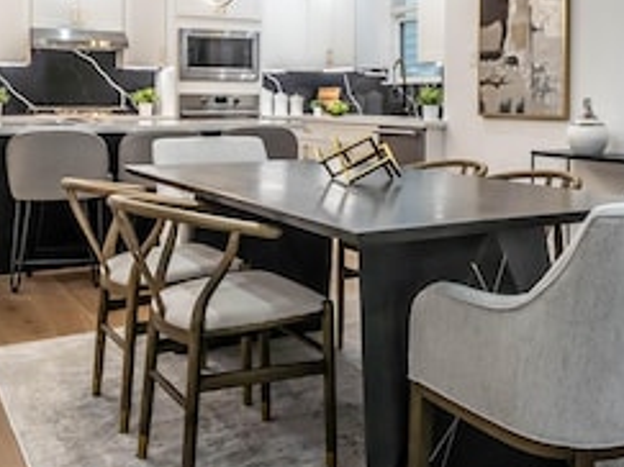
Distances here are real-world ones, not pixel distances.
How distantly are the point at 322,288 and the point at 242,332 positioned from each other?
957 mm

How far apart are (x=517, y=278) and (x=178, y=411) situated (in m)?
1.27

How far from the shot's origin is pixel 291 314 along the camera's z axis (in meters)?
2.27

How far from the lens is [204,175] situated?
9.62 feet

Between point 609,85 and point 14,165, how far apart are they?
3.18m

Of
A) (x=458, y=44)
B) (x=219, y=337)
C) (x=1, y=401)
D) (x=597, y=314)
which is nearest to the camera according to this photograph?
(x=597, y=314)

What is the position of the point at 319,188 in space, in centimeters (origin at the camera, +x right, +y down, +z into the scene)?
(3, -14, 254)

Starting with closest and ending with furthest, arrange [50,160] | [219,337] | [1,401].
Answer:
[219,337]
[1,401]
[50,160]

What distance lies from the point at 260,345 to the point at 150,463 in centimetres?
42

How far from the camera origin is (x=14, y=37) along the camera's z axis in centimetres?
685

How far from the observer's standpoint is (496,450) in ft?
7.09

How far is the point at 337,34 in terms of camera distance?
7.26m

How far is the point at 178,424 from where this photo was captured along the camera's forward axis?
275 cm

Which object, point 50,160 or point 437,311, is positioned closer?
point 437,311

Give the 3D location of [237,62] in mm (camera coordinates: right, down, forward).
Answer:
(-642, -1524, 7394)

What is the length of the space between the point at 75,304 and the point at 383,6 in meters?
3.86

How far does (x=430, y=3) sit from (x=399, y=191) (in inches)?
147

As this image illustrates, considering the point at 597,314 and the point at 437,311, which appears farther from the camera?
the point at 437,311

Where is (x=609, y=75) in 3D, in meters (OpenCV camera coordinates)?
(1.60, -0.84, 4.25)

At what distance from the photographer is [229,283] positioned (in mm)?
2465

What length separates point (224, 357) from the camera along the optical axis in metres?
3.35

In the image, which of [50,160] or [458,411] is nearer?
[458,411]

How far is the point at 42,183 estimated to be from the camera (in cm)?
462
